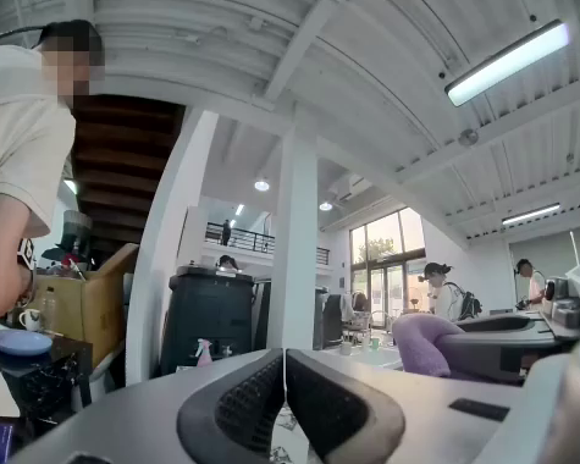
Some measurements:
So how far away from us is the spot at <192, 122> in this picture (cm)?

128.3 centimeters

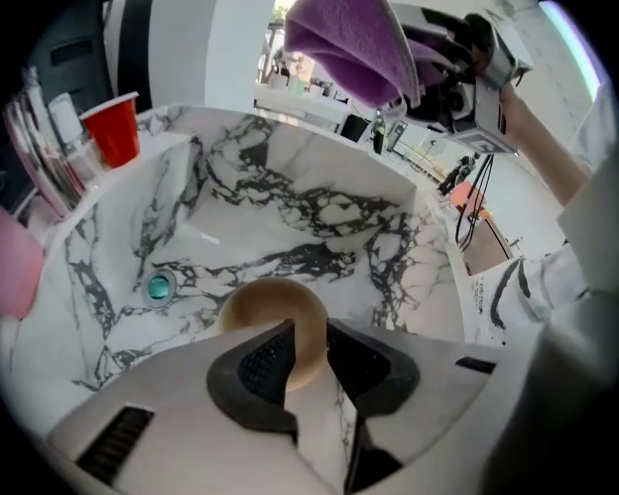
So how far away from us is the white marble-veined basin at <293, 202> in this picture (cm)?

23.1 centimeters

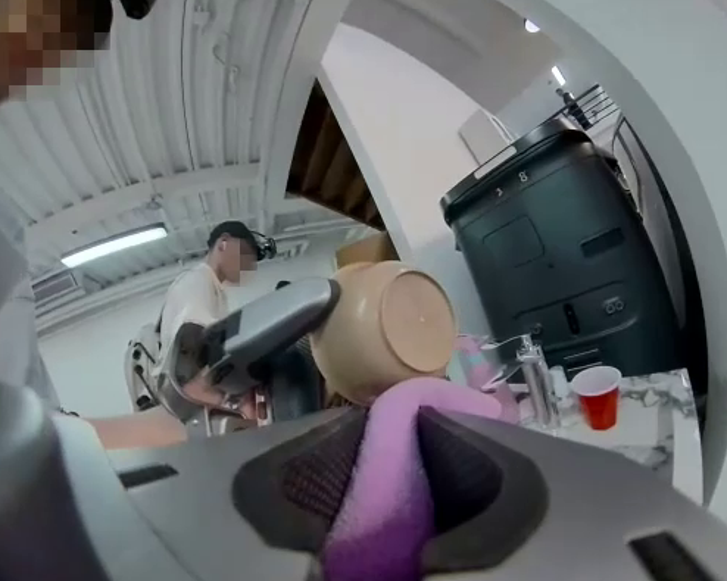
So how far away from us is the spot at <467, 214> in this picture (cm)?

61.8 centimeters

